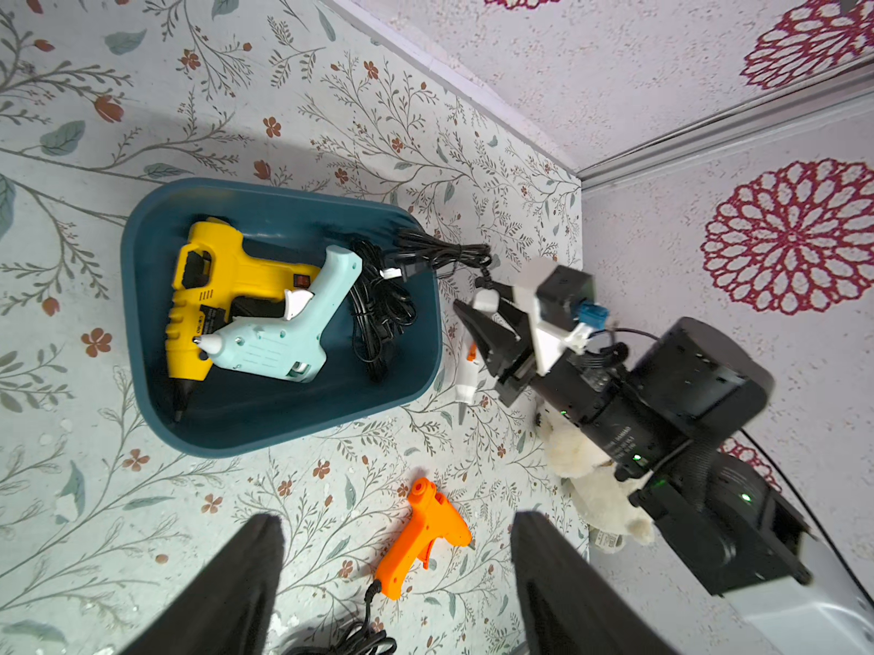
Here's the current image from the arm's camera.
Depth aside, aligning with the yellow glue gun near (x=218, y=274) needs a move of 5.0 inches to the left and 0.1 inches up.
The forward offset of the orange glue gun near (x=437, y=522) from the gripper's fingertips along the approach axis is 7.9 inches.
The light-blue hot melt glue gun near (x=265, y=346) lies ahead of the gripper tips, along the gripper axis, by 6.1 inches.
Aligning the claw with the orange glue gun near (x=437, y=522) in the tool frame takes 1.3 inches to the right and 10.5 inches down.
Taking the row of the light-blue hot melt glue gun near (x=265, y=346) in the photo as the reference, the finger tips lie below it.
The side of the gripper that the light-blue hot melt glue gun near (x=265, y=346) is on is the left.
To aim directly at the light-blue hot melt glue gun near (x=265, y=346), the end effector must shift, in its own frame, down.
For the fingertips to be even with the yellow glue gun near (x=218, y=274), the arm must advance 7.0 inches.
